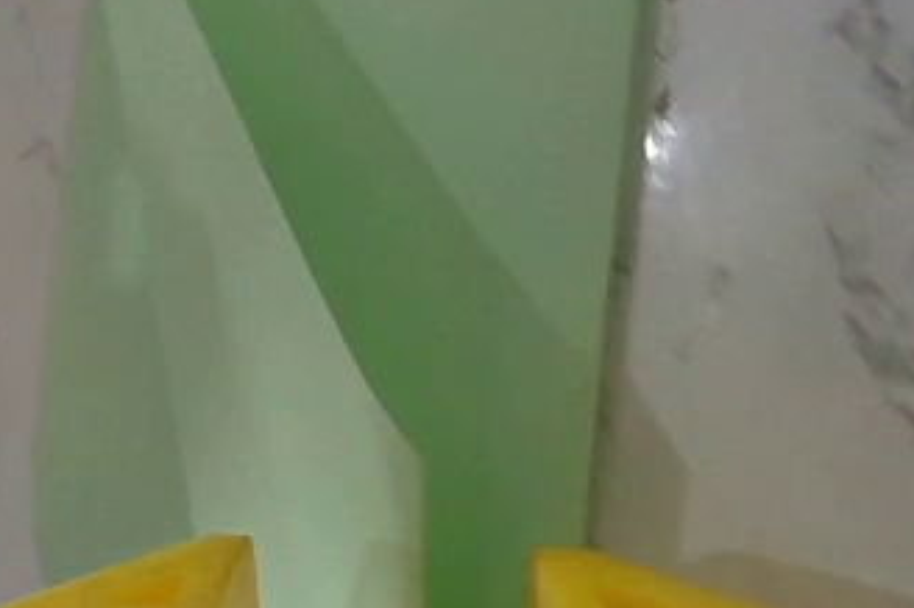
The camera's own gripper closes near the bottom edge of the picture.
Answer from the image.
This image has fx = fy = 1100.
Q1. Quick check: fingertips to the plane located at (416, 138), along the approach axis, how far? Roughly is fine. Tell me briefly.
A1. 0.04 meters ahead.

